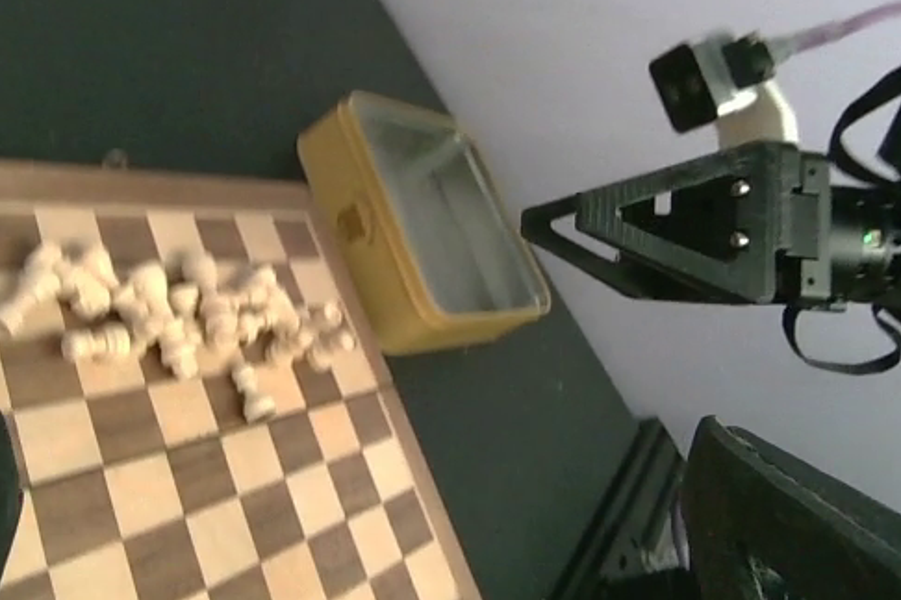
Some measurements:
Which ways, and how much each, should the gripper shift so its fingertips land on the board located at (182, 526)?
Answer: 7.1 cm to the left, 17.7 cm down, 14.2 cm forward
